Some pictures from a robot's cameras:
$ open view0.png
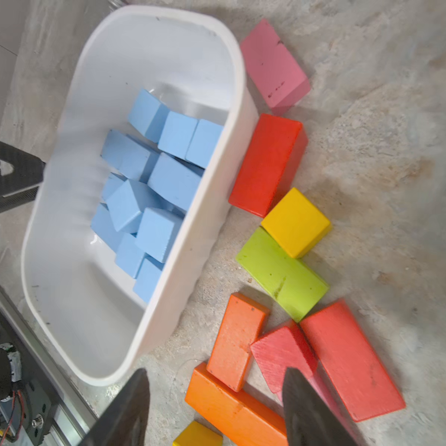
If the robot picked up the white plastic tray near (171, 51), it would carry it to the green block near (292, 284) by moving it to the right in the frame.
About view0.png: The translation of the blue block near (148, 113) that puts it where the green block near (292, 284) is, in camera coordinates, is 0.108 metres right, 0.127 metres down and 0.044 metres back.
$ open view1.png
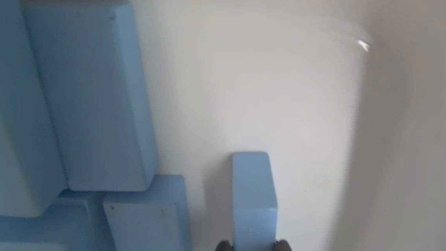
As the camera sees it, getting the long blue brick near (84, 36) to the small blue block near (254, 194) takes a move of 0.048 metres right, 0.046 metres down and 0.013 metres forward.
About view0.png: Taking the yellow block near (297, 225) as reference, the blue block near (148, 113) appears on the left side in the photo.
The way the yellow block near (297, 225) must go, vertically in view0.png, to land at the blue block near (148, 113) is up.
